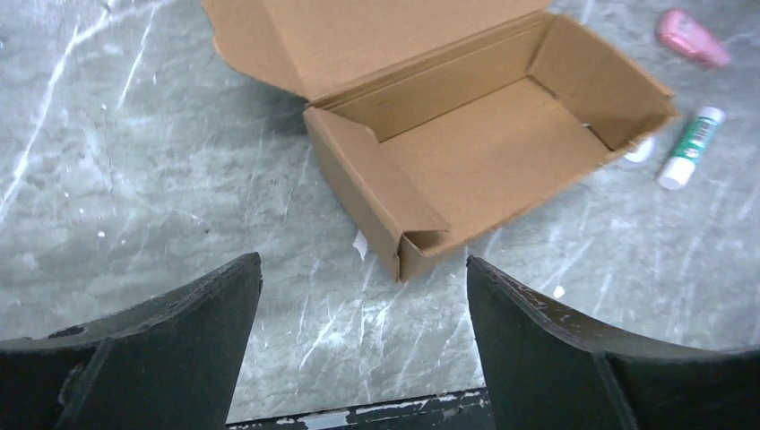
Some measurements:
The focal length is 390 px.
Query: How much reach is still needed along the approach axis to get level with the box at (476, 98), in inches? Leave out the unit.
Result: 6.4
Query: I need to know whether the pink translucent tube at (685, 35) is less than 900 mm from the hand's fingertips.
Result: yes
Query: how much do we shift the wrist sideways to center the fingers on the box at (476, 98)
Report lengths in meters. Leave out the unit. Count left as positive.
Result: -0.075
